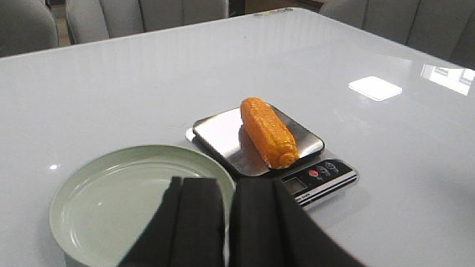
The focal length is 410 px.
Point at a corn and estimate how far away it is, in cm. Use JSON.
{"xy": [274, 142], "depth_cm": 47.4}
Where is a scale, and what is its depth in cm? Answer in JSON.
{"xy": [317, 175], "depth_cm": 50.6}
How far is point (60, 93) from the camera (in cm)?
70.3
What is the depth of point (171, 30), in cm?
99.1
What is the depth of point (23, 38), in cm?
102.6
